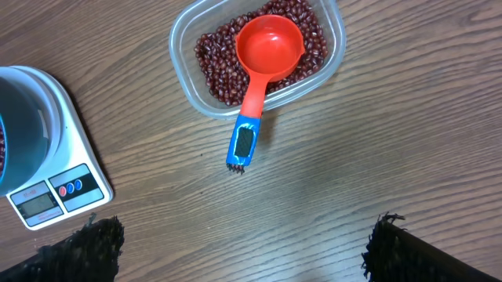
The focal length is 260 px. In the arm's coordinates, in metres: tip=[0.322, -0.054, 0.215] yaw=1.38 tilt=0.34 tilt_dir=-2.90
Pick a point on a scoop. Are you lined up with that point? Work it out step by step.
Scoop: pixel (269, 39)
Where the gripper would land: (277, 147)
Error right in the image: about -0.008 m
Error up in the image: about 0.120 m
Image right, in the arm's axes = (cos(yaw), sin(yaw)) = (cos(1.38), sin(1.38)) = (0.190, 0.982)
Image up, in the arm's axes = (-sin(yaw), cos(yaw)) = (-0.982, 0.190)
Move = error right * image right + error up * image up = -0.008 * (0.190, 0.982) + 0.120 * (-0.982, 0.190) = (-0.119, 0.015) m
Target = tip + move = (0.322, -0.054) + (-0.119, 0.015) = (0.203, -0.039) m
Length of the move = sqrt((-0.119)^2 + 0.015^2) = 0.120 m
Lined up (within 0.02 m)? 0.120 >= 0.02, so no
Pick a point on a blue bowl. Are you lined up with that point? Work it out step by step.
Blue bowl: pixel (21, 121)
Where the gripper would land: (277, 147)
Error right in the image: about -0.273 m
Error up in the image: about 0.032 m
Image right, in the arm's axes = (cos(yaw), sin(yaw)) = (cos(1.38), sin(1.38)) = (0.190, 0.982)
Image up, in the arm's axes = (-sin(yaw), cos(yaw)) = (-0.982, 0.190)
Move = error right * image right + error up * image up = -0.273 * (0.190, 0.982) + 0.032 * (-0.982, 0.190) = (-0.083, -0.262) m
Target = tip + move = (0.322, -0.054) + (-0.083, -0.262) = (0.239, -0.316) m
Length of the move = sqrt((-0.083)^2 + (-0.262)^2) = 0.275 m
Lined up (within 0.02 m)? 0.275 >= 0.02, so no
